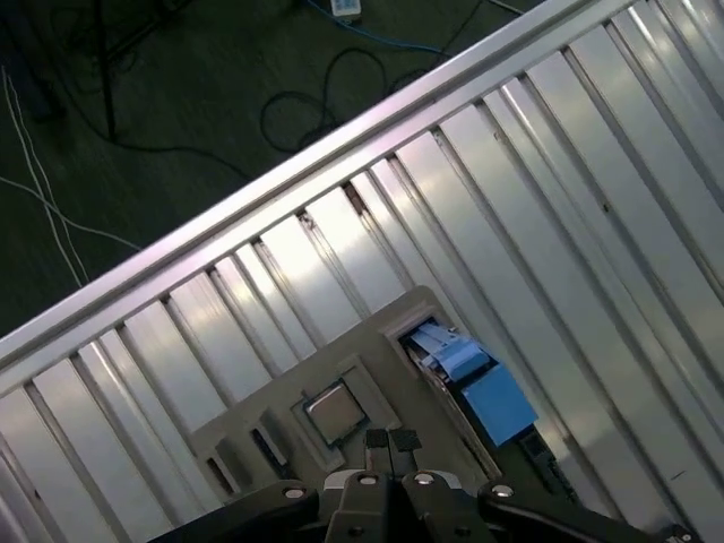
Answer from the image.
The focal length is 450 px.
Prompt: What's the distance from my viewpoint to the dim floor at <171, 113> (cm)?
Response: Around 117.7 centimeters.

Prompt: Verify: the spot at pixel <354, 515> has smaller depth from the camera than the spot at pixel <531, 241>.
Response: Yes.

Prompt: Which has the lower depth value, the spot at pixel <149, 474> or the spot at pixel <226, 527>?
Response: The spot at pixel <226, 527>.

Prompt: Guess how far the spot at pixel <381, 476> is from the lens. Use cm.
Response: Around 11.8 centimeters.

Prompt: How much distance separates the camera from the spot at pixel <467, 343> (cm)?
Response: Around 18.3 centimeters.

